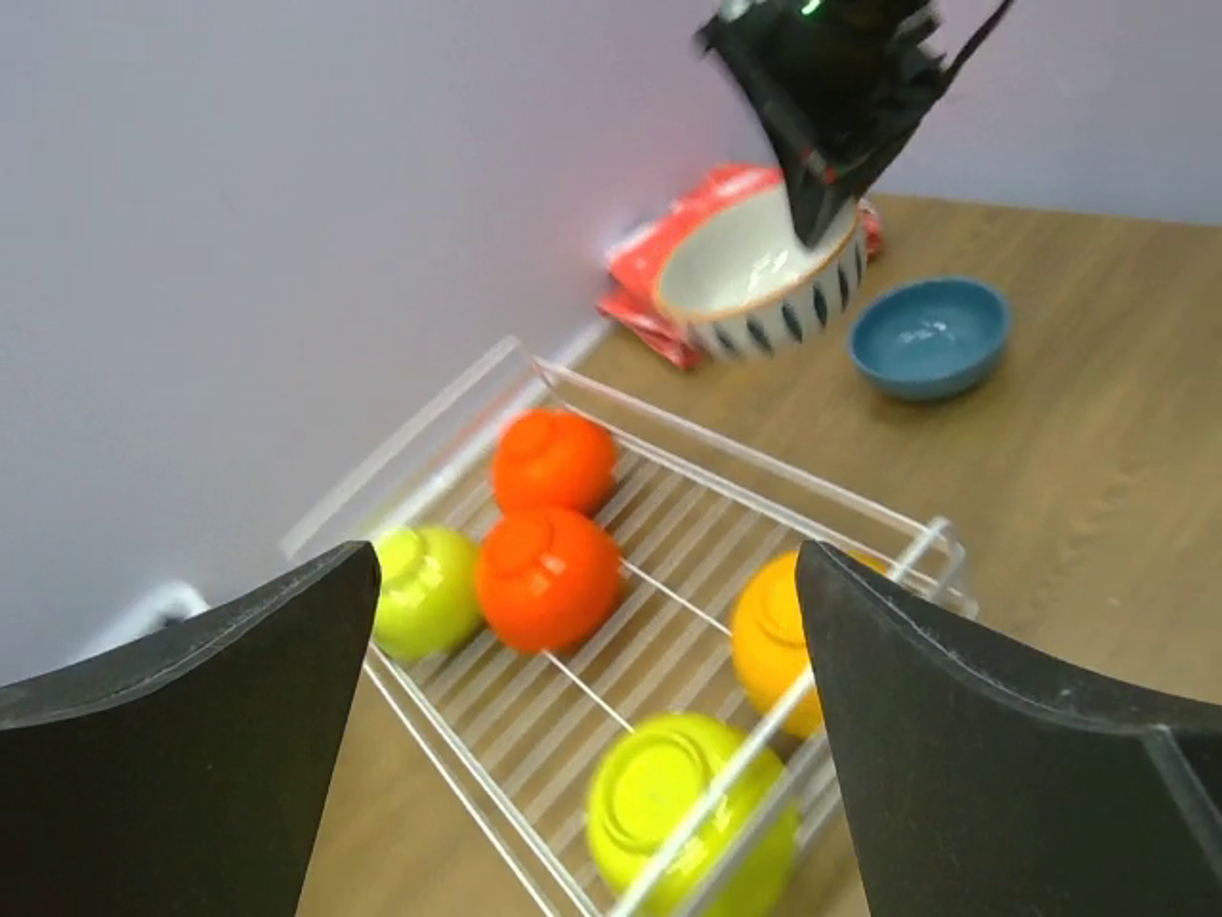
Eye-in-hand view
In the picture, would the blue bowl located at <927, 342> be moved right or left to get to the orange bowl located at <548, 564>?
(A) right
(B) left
(B)

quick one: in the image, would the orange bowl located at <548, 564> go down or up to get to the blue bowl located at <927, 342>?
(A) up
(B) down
(A)

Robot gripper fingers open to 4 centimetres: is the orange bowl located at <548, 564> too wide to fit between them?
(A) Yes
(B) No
(A)

